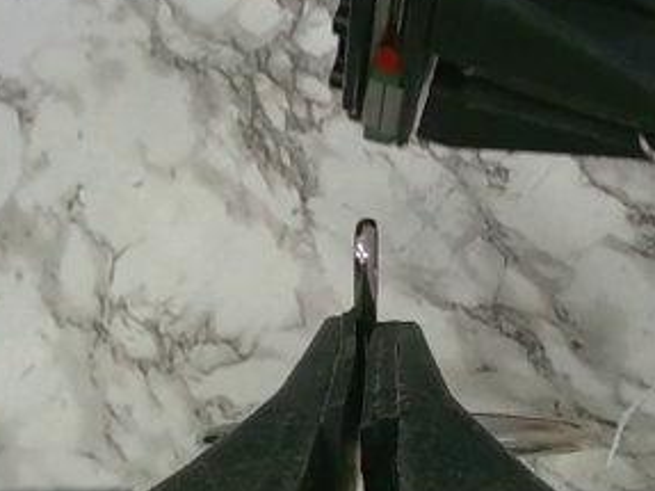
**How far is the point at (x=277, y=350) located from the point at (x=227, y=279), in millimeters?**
46 millimeters.

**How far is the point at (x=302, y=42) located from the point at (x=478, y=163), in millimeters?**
124 millimeters.

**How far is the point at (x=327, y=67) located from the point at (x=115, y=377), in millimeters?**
178 millimeters.

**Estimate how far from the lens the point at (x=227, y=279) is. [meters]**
0.414 meters.

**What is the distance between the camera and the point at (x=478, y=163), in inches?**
15.3 inches.

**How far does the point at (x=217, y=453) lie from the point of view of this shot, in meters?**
0.092 meters.

